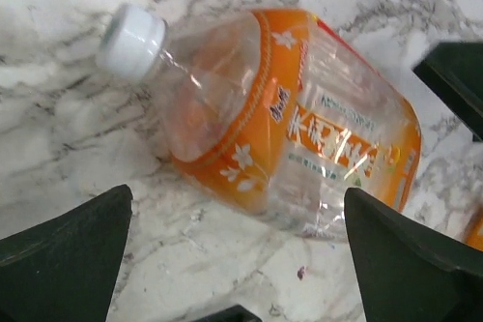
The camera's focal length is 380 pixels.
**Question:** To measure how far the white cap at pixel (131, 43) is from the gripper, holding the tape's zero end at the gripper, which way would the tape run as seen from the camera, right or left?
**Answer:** left

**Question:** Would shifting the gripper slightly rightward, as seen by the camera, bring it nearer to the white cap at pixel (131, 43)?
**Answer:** no

